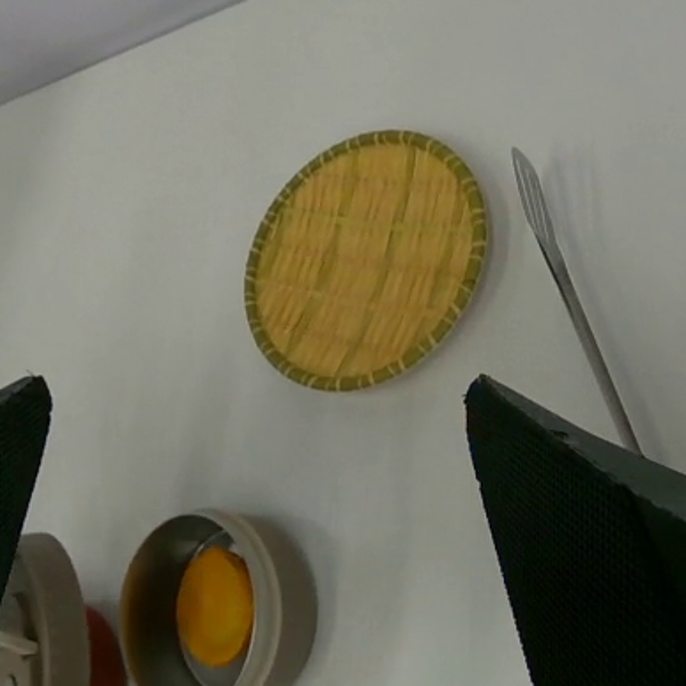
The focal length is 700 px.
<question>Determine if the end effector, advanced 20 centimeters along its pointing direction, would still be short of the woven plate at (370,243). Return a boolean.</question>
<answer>True</answer>
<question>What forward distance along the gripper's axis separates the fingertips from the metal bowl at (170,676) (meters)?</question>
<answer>0.010 meters</answer>
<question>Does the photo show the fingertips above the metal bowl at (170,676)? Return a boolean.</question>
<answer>True</answer>
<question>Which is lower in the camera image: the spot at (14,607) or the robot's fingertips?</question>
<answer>The spot at (14,607)</answer>
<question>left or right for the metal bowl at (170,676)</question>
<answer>Left</answer>
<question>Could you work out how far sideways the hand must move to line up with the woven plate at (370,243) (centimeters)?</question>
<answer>Right: 7.1 centimeters</answer>
